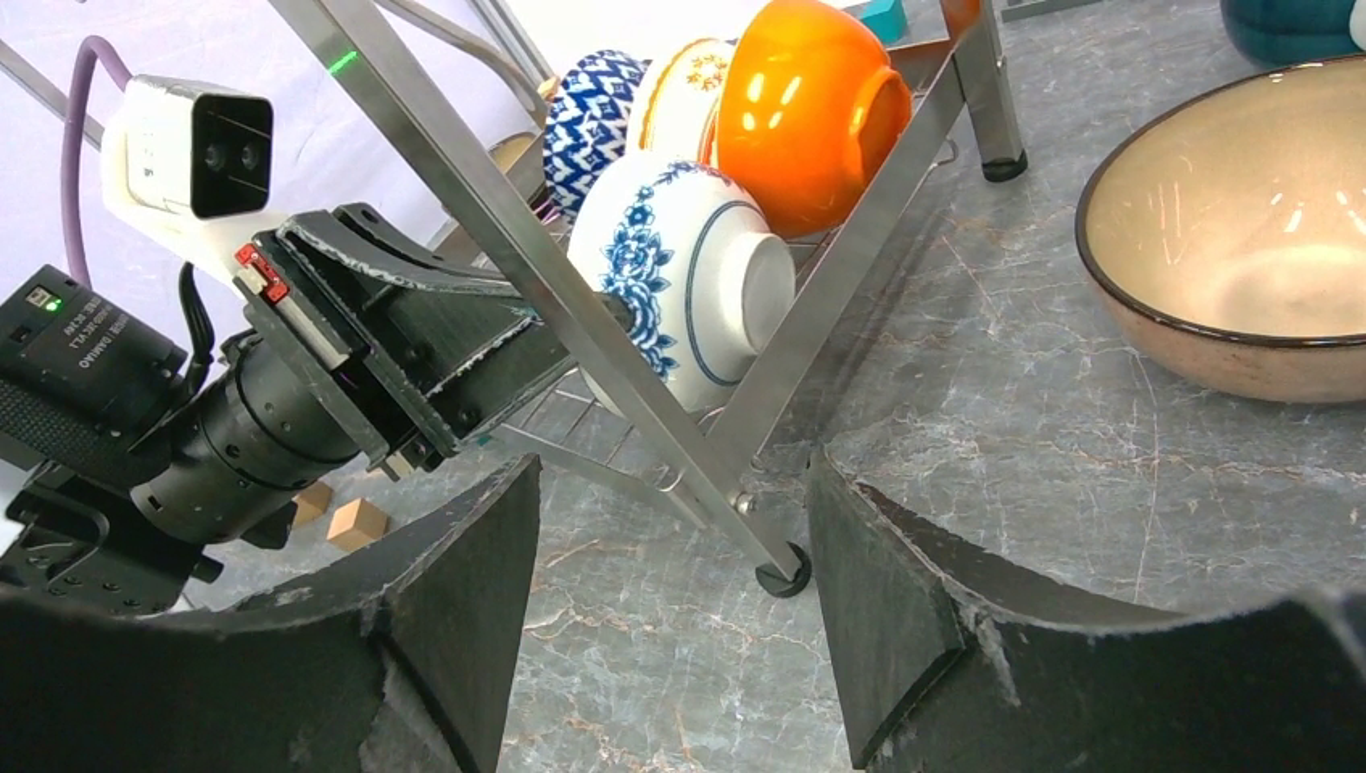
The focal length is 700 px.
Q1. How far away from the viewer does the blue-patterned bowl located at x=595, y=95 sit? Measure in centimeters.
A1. ~38.9 centimeters

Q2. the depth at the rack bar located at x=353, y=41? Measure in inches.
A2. ~5.9 inches

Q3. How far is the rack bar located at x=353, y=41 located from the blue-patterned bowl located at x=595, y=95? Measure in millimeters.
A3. ~255 millimeters

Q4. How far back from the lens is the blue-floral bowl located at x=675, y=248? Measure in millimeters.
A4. ~253 millimeters

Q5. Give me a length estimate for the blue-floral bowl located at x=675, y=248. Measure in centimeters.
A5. ~9.3 centimeters

